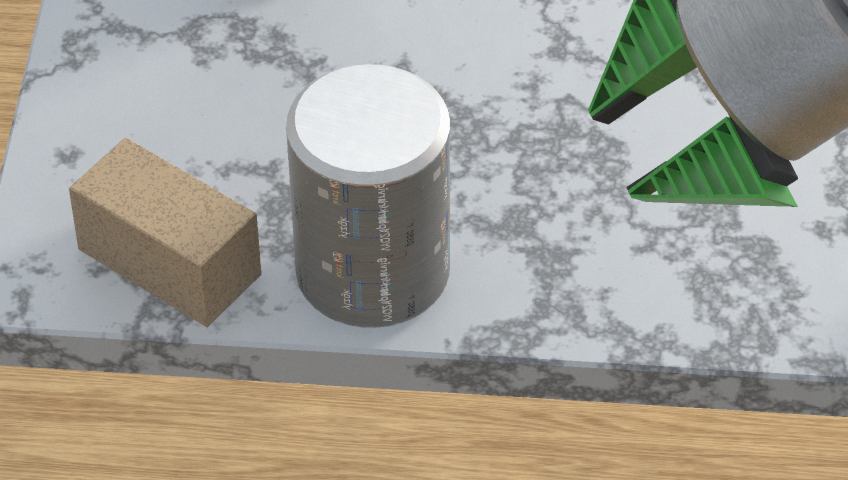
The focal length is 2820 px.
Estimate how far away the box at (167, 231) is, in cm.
134.0
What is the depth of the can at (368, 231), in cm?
135.1
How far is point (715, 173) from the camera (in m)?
1.03
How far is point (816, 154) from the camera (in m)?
1.40
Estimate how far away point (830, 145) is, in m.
1.41
